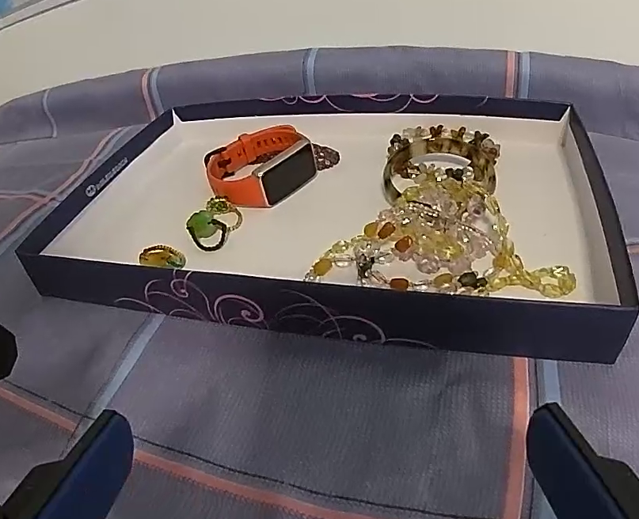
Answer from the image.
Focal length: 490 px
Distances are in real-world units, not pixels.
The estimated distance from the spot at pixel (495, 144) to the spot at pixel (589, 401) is 0.186 m.
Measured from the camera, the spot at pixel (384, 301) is 0.172 m away.
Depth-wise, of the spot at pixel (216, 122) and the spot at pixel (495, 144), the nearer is the spot at pixel (495, 144).
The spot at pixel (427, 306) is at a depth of 0.168 m.
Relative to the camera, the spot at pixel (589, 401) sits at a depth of 0.151 m.
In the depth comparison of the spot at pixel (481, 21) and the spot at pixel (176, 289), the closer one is the spot at pixel (176, 289).
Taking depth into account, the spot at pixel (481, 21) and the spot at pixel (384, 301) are 0.282 m apart.
